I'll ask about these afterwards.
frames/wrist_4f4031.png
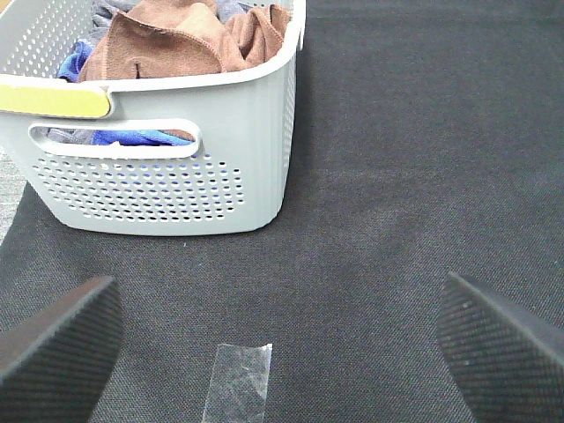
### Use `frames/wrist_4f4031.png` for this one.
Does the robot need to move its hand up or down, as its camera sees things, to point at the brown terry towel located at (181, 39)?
up

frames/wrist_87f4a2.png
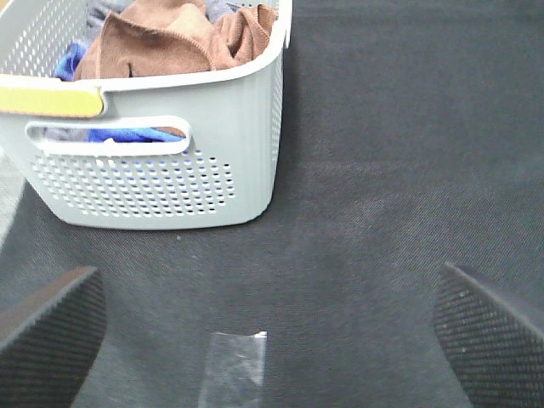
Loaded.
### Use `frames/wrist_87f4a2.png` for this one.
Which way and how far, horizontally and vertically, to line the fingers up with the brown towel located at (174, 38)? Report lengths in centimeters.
left: 9.5; up: 5.9

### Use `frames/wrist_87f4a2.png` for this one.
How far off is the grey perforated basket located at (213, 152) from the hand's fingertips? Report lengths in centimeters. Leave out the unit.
22.3

